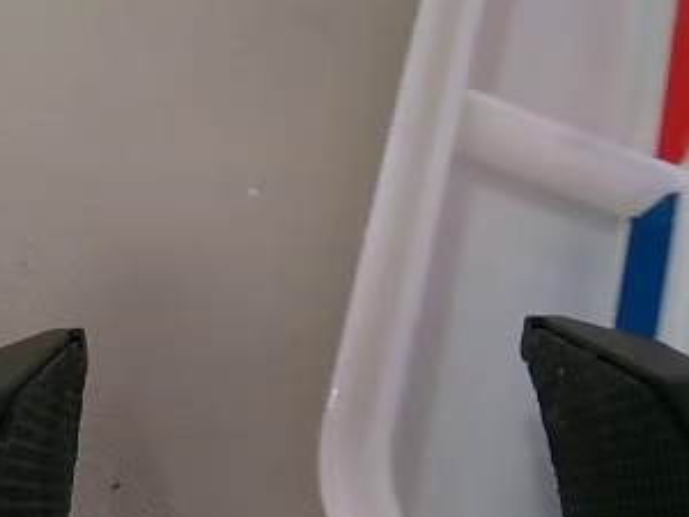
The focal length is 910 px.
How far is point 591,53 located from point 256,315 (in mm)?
71

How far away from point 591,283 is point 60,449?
0.276 feet

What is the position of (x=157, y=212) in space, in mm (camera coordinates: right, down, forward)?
(-26, -6, 121)

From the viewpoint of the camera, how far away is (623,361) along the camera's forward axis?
0.085 m

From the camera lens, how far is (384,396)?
11.5cm

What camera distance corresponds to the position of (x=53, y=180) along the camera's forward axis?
11.8 centimetres

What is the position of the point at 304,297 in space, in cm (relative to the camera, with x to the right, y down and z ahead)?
(-0.6, 0.5, 12.4)

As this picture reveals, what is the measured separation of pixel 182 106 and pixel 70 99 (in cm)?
1.6

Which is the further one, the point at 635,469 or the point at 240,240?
the point at 240,240

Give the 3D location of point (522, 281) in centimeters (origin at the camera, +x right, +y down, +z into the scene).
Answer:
(2.5, 0.3, 13.5)

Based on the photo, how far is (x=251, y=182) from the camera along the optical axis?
127 millimetres

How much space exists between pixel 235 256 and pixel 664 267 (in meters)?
0.062

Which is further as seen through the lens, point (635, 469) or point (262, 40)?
point (262, 40)

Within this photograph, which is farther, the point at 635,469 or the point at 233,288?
the point at 233,288

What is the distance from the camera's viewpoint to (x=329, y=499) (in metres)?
0.113

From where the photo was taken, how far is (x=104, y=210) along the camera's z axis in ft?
0.391

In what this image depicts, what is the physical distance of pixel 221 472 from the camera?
0.112 meters

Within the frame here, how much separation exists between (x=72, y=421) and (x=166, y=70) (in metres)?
0.060

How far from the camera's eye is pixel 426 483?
0.394 feet

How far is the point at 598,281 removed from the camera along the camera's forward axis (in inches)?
5.45

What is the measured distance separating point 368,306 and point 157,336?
0.028 m
